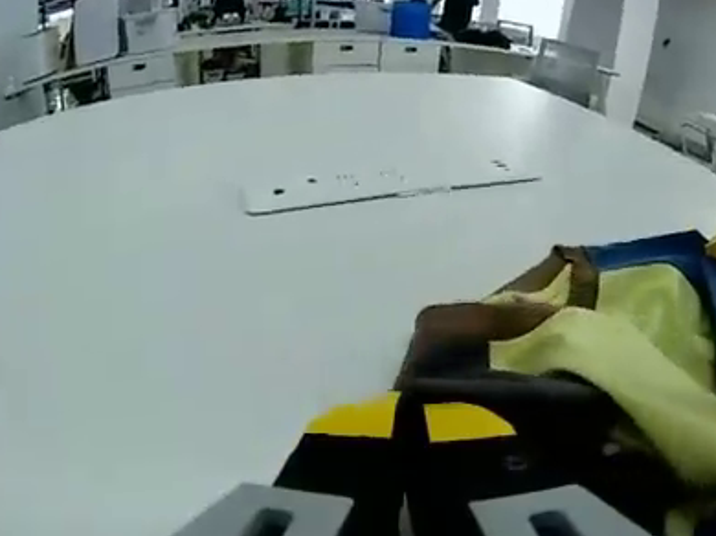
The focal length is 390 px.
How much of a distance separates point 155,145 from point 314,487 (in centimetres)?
46.6

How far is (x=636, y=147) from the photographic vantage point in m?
0.508

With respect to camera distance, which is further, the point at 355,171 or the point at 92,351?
the point at 355,171

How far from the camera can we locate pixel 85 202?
0.999 feet

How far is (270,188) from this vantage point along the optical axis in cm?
32.6

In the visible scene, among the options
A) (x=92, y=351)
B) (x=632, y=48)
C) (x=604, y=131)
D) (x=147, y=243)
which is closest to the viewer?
(x=92, y=351)

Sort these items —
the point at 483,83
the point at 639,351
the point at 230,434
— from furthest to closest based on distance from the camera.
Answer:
the point at 483,83, the point at 230,434, the point at 639,351

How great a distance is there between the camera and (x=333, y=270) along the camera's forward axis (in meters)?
0.241

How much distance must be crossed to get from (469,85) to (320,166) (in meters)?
0.585

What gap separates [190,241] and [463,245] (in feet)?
0.641

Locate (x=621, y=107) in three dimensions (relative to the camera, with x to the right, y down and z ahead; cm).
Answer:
(289.5, -175.1, 329.2)

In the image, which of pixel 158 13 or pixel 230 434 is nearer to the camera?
pixel 230 434

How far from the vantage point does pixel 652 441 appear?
100 mm

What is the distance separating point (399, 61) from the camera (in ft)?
6.857

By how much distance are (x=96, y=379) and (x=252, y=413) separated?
0.294 ft

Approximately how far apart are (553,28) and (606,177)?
536.9 centimetres

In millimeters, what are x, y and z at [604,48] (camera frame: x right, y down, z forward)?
(2558, -2290, 2976)

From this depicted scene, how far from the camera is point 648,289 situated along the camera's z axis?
18.3 centimetres

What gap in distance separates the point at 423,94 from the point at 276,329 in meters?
0.594

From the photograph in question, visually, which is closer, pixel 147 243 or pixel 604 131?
pixel 147 243

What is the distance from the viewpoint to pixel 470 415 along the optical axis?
0.101 m

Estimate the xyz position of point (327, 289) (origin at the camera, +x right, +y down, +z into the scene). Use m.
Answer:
(-0.018, 0.012, 0.226)

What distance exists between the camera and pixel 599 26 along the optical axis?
2.935 m
